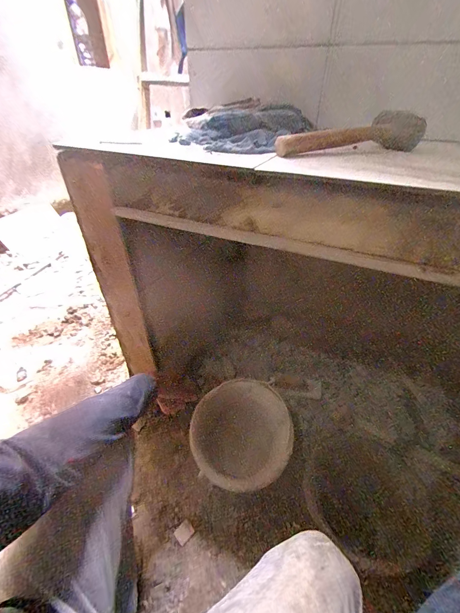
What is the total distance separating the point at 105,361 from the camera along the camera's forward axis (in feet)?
3.610

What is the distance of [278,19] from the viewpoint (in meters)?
0.820

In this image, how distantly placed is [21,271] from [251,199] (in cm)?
182.2

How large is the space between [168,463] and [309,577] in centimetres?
51.4

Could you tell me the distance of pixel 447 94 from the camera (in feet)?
2.348

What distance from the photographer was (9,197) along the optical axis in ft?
6.342

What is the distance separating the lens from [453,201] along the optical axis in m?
0.334

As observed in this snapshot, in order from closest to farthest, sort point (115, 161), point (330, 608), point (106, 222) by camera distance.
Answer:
point (330, 608)
point (115, 161)
point (106, 222)

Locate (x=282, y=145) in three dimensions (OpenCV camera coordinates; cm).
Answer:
(8.5, -25.8, 46.3)

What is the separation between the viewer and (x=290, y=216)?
42.7 cm

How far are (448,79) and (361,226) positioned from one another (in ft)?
2.094

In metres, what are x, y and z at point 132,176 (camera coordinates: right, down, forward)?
(-0.168, -0.224, 0.507)

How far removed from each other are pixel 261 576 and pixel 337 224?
0.519m

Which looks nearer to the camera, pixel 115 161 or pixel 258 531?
pixel 115 161

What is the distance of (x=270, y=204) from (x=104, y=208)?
1.099 ft

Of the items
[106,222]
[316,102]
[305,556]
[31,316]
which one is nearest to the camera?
[305,556]

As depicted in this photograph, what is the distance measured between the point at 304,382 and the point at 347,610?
643mm

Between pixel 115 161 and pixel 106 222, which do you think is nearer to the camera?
pixel 115 161

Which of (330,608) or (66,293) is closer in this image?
(330,608)

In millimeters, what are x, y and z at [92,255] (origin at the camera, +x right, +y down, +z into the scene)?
(-311, -114, 658)

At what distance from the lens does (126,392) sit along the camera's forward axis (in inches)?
19.70

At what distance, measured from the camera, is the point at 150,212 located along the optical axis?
54.0 centimetres

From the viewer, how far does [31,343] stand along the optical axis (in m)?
1.213
